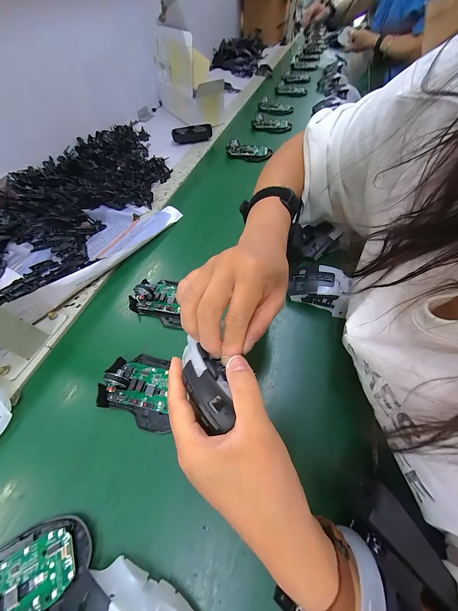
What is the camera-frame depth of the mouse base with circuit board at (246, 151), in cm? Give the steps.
Opposite edges: (226, 146), (270, 157)
Real size across the view ≈ 11.3 cm
Apparent size = sqrt((270 - 226)^2 + (157 - 146)^2) = 45 px
Focal length ≈ 220 px
Distance = focal length * real size / apparent size = 220 * 11.3 / 45 = 55.2 cm
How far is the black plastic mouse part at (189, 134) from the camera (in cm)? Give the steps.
Opposite edges: (172, 137), (212, 132)
Real size across the view ≈ 11.3 cm
Apparent size = sqrt((212 - 172)^2 + (137 - 132)^2) = 40 px
Distance = focal length * real size / apparent size = 220 * 11.3 / 40 = 62.1 cm
